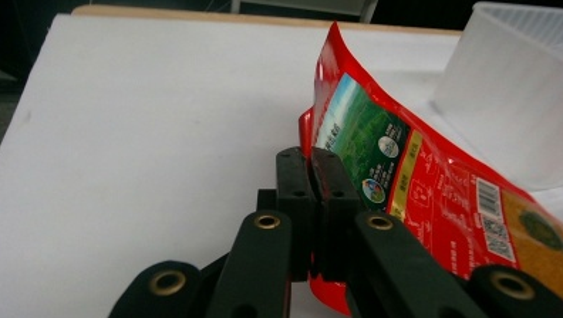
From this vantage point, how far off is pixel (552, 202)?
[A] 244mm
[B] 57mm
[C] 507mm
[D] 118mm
A
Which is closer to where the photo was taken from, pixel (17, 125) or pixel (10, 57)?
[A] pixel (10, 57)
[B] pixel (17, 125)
B
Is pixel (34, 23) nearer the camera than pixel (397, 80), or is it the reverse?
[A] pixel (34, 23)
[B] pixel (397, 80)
B
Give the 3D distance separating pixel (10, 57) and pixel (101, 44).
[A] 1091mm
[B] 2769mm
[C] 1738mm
A
